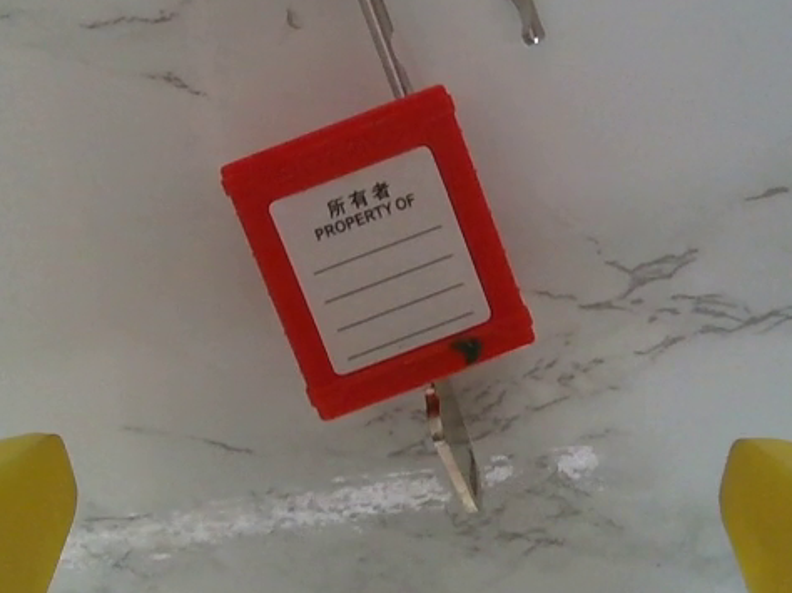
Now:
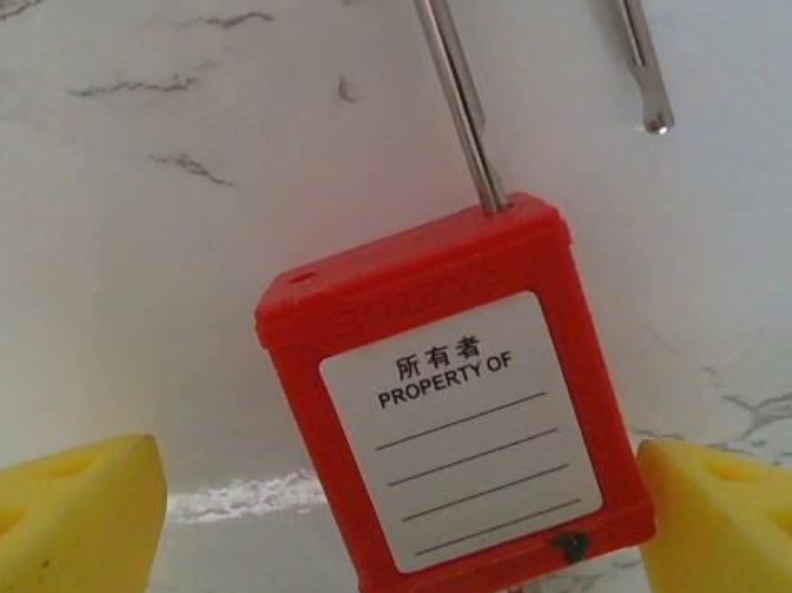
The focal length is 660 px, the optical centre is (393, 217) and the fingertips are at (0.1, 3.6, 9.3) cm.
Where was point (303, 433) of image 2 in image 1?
[258, 261]
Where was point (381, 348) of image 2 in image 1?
[315, 192]
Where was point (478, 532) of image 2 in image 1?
[395, 339]
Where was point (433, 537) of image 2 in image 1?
[361, 344]
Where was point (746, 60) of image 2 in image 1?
out of view
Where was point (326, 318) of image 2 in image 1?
[273, 169]
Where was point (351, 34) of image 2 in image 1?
out of view
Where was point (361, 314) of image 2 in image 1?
[299, 166]
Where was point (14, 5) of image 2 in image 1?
out of view
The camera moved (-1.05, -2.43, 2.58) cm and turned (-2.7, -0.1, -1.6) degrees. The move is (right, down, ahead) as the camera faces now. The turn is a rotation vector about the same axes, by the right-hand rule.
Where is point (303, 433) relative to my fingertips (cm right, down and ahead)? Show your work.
Match in image 1: (258, 261)
Lens distortion: small
With the camera's turn undone = (258, 261) rotated by (2.7, 0.1, 1.6) degrees = (259, 226)
Parallax in y = 226 - 433 = -207 px
Pixels from centre = 226 - 217 = 9 px
Depth = (focal length × move down - pixels from centre × move ahead) / parallax = (660 × (-2.43) - 9 × 2.58) / (-207) = (-1603.8 - 23.22) / (-207) = -1627.02 / (-207) = 7.9 cm
Right of the camera = (x - centre x) × depth / focal length = (303 - 393) × 7.9 / 660 = -1.1 cm
Down from the camera = (y - centre y) × depth / focal length = (433 - 217) × 7.9 / 660 = 2.6 cm
Offset = (right, down, depth) - fingertips = (-1.1, 2.6, 7.9) - (0.1, 3.6, 9.3) = (-1.2, -1.0, -1.4) cm
Would closing now pinch that exact spot? maybe
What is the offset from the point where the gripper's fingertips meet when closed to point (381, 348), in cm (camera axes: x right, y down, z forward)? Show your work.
Match in image 1: (315, 192)
Lens distortion: small
With the camera's turn undone = (315, 192) rotated by (2.7, 0.1, 1.6) degrees = (317, 159)
Parallax in y = 159 - 348 = -189 px
Pixels from centre = 159 - 217 = -58 px
Depth = (focal length × move down - pixels from centre × move ahead) / parallax = (660 × (-2.43) - (-58) × 2.58) / (-189) = (-1603.8 - (-149.64)) / (-189) = -1454.16 / (-189) = 7.7 cm
Right of the camera = (x - centre x) × depth / focal length = (381 - 393) × 7.7 / 660 = -0.1 cm
Down from the camera = (y - centre y) × depth / focal length = (348 - 217) × 7.7 / 660 = 1.5 cm
Offset = (right, down, depth) - fingertips = (-0.1, 1.5, 7.7) - (0.1, 3.6, 9.3) = (-0.2, -2.1, -1.6) cm
Would closing now pinch that exact spot? no
